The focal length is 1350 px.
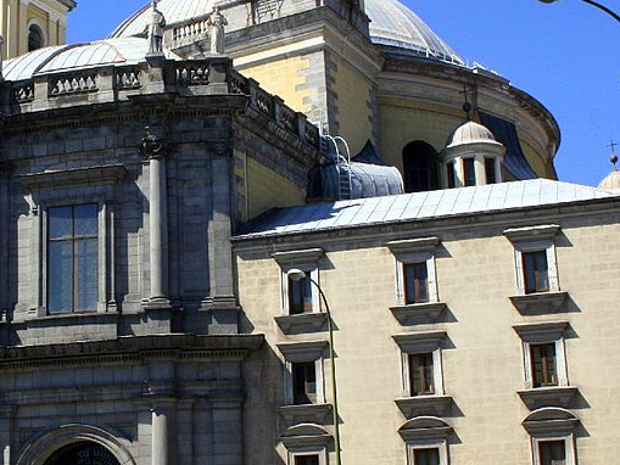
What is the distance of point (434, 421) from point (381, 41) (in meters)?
23.1

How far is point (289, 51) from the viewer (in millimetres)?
49035

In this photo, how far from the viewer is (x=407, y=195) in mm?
40898

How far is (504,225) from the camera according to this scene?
3778cm

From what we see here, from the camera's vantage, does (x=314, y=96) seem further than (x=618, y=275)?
Yes

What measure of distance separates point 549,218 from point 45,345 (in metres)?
14.7

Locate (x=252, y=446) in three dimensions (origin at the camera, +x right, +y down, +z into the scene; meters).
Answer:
(-1.61, 6.00, 37.82)

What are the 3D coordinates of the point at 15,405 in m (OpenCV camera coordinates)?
(-8.65, 5.11, 38.96)

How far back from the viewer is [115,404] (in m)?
38.4

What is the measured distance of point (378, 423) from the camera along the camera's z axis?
37.3 meters

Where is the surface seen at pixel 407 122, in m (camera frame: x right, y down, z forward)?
(3.81, -4.35, 53.70)

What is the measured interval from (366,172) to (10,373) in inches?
559

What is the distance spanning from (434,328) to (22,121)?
13.9 metres

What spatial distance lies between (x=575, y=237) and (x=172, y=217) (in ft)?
37.7

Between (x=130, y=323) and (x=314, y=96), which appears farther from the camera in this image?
(x=314, y=96)

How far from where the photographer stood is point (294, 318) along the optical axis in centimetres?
3840

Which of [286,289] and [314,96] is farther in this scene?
[314,96]

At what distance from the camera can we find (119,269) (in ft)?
130

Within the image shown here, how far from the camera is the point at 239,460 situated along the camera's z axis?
37.6 meters

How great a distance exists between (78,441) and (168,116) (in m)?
10.0

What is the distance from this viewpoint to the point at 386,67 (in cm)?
5327
